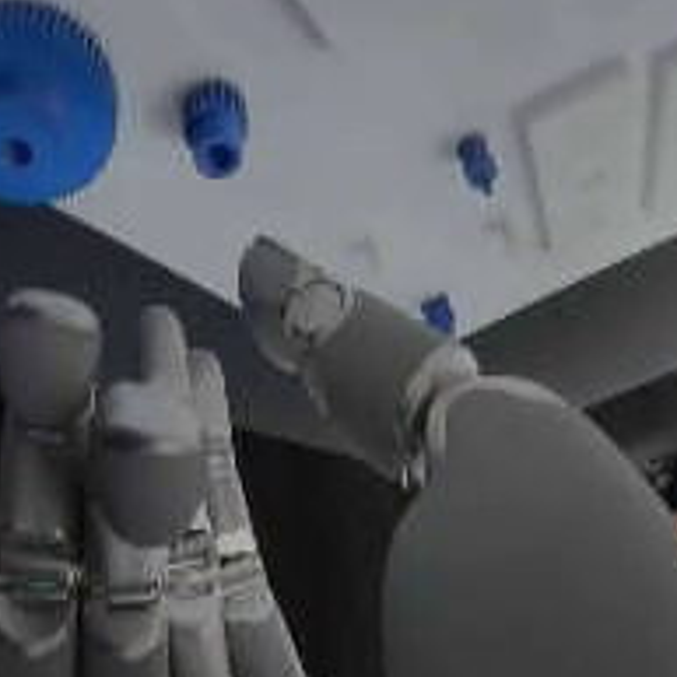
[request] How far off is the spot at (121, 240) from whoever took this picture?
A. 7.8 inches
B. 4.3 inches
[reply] A.
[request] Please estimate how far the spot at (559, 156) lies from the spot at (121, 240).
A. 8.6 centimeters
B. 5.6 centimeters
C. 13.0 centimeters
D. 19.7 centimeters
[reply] D.
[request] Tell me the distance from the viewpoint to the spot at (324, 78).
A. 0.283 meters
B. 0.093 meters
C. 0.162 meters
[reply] C.
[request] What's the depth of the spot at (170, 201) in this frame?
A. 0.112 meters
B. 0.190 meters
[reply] B.
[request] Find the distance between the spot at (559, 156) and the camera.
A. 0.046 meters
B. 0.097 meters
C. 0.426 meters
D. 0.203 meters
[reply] D.
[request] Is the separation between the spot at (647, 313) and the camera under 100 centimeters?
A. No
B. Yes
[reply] B.
